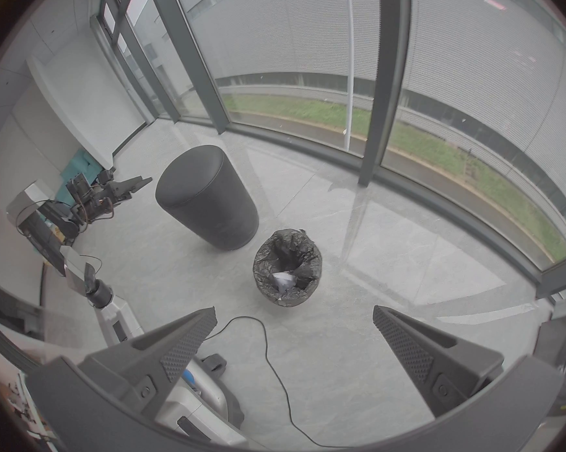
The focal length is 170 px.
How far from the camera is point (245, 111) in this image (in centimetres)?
124.9

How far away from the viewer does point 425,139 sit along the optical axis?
546 millimetres

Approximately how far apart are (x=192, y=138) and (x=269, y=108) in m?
1.126

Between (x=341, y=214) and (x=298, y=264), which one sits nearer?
(x=298, y=264)

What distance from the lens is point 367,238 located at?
74.9 centimetres

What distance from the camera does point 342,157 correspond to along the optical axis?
966mm

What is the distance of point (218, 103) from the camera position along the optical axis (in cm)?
131.9

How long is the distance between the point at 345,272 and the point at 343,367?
409 mm

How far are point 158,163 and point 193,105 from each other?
844mm

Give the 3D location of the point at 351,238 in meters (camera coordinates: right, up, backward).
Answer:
(0.330, -0.061, -0.769)

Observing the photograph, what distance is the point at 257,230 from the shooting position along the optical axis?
35.69 inches

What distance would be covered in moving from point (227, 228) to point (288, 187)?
47.9cm

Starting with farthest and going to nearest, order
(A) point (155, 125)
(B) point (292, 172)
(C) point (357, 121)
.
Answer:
1. (A) point (155, 125)
2. (B) point (292, 172)
3. (C) point (357, 121)

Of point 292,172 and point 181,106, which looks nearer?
point 292,172

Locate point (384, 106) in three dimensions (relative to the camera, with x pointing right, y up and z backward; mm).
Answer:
(376, 453, -483)

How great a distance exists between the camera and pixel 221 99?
4.205ft

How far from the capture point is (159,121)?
259.2 centimetres

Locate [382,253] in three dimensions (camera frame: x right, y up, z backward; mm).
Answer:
(461, -131, -701)

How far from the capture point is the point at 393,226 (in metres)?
0.743

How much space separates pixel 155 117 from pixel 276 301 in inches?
167.66

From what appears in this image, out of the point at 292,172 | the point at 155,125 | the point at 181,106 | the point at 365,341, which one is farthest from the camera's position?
the point at 155,125

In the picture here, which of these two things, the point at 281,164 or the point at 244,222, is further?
the point at 281,164

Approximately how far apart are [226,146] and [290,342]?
1.525 m
